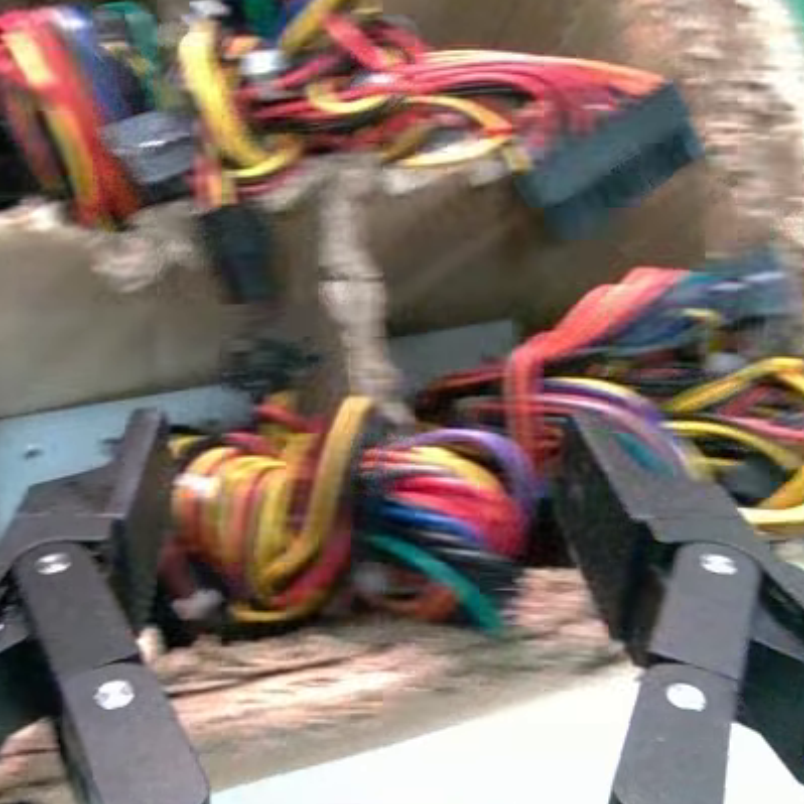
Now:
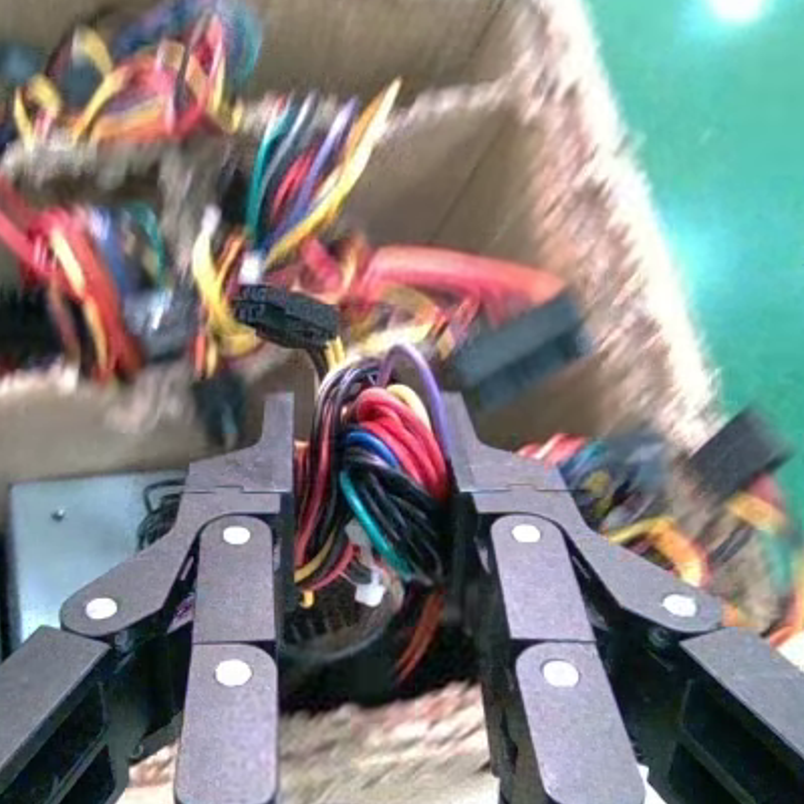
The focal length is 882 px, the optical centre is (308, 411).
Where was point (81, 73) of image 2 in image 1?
out of view
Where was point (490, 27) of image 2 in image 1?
out of view
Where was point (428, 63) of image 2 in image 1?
out of view
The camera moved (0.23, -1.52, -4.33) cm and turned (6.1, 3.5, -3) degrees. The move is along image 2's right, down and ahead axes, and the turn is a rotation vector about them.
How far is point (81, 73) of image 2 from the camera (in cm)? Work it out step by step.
Same point in image 1: out of view, so can't triangulate
Estimated depth ≈ 29.1 cm
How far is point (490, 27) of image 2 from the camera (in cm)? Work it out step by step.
Same point in image 1: out of view, so can't triangulate
Estimated depth ≈ 36.7 cm
